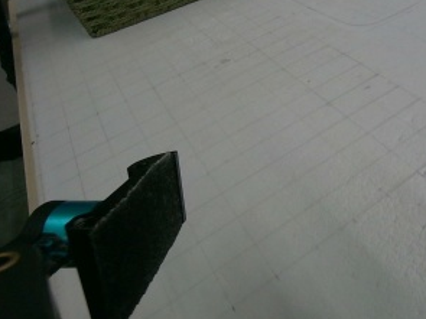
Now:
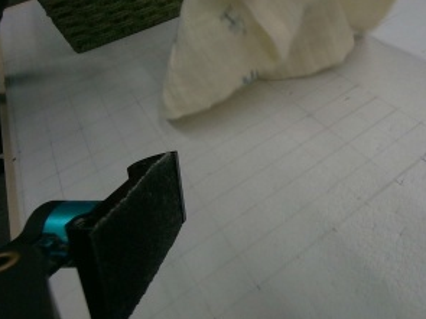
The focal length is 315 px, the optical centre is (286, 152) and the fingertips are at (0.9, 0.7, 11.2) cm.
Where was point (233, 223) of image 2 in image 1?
[250, 211]
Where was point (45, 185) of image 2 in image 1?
[63, 169]
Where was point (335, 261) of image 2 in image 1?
[356, 253]
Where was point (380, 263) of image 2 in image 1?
[402, 256]
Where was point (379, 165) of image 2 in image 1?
[400, 156]
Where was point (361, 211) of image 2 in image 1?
[382, 202]
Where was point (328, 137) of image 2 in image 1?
[347, 126]
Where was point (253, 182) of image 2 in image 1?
[271, 170]
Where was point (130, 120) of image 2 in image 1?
[146, 106]
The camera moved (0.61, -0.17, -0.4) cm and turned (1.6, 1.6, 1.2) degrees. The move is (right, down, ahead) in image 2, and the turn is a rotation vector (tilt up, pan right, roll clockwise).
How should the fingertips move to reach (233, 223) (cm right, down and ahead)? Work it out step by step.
Same point in image 1: (250, 211)
Lens distortion: small
With the camera's turn undone = (250, 211) rotated by (-1.6, -1.6, -1.2) degrees = (242, 221)
Disparity in x = 242 - 233 = 9 px, too small to triangulate
Estimated depth: about 17.4 cm
Right of the camera = (x - centre x) * depth / focal length = (233 - 286) * 17.4 / 315 = -2.9 cm
Down from the camera = (y - centre y) * depth / focal length = (223 - 152) * 17.4 / 315 = 3.9 cm
Offset = (right, down, depth) - fingertips = (-2.9, 3.9, 17.4) - (0.9, 0.7, 11.2) = (-3.8, 3.2, 6.2) cm
Would closing now pinch that exact spot? no
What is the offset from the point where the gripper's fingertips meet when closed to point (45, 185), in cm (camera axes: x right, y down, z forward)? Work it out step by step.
Same point in image 1: (63, 169)
Lens distortion: small
With the camera's turn undone = (63, 169) rotated by (-1.6, -1.6, -1.2) degrees = (50, 183)
Disparity in x = 50 - 45 = 5 px, too small to triangulate
Estimated depth: about 21.4 cm
Right of the camera: about -16.6 cm
Down from the camera: about 2.3 cm
Offset = (right, down, depth) - fingertips = (-16.6, 2.3, 21.4) - (0.9, 0.7, 11.2) = (-17.5, 1.6, 10.2) cm
Would closing now pinch that exact spot? no
